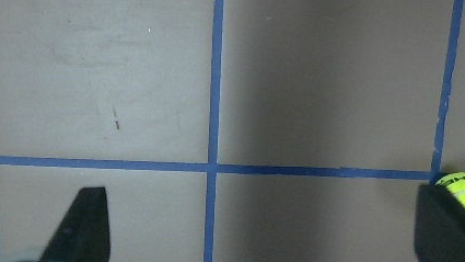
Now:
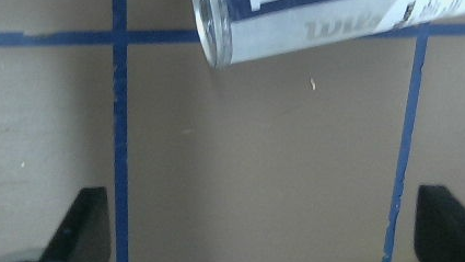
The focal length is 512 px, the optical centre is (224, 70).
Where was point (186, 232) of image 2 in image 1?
[263, 102]
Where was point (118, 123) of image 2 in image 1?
[217, 6]
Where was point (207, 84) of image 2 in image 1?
out of view
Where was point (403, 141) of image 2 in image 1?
[449, 45]
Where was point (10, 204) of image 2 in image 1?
[138, 61]
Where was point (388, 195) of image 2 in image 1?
[436, 93]
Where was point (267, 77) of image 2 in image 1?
out of view
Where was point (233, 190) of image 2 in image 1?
[302, 70]
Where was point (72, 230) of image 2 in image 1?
on the gripper
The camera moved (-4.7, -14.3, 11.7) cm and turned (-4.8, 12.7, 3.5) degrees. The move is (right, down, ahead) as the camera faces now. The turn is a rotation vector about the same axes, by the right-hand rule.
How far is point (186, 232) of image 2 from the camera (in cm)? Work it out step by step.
In image 1: (263, 102)
Lens distortion: small
With the camera's turn undone = (263, 102) rotated by (4.8, -12.7, -3.5) degrees = (150, 60)
Disparity in y = 60 - 232 = -172 px
Pixels from centre = 60 - 70 = -10 px
Depth = (focal length × move down - pixels from centre × move ahead) / disparity = (512 × (-14.3) - (-10) × 11.7) / (-172) = (-7321.6 - (-117)) / (-172) = -7204.6 / (-172) = 41.9 cm
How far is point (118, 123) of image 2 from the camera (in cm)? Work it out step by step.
In image 1: (217, 6)
Lens distortion: small
With the camera's turn undone = (217, 6) rotated by (4.8, -12.7, -3.5) degrees = (95, -37)
Disparity in y = -37 - 123 = -160 px
Pixels from centre = -37 - 70 = -107 px
Depth = (focal length × move down - pixels from centre × move ahead) / disparity = (512 × (-14.3) - (-107) × 11.7) / (-160) = (-7321.6 - (-1251.9)) / (-160) = -6069.7 / (-160) = 37.9 cm
